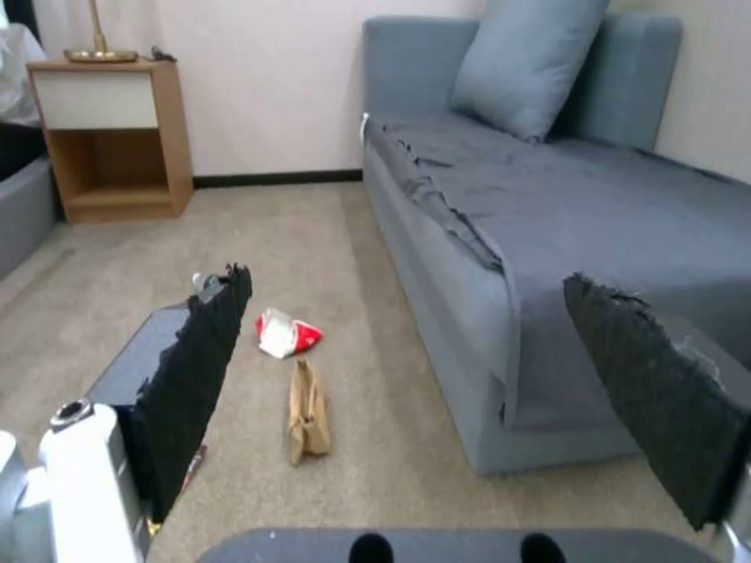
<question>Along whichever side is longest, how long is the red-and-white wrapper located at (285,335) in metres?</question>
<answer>The actual length of the red-and-white wrapper located at (285,335) is close to 0.145 metres.</answer>
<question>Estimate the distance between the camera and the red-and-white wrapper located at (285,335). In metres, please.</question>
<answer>From the look of it, the red-and-white wrapper located at (285,335) is 0.929 metres from the camera.</answer>
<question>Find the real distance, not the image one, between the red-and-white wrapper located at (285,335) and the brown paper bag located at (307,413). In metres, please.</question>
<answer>The distance of the red-and-white wrapper located at (285,335) from the brown paper bag located at (307,413) is about 0.230 metres.</answer>
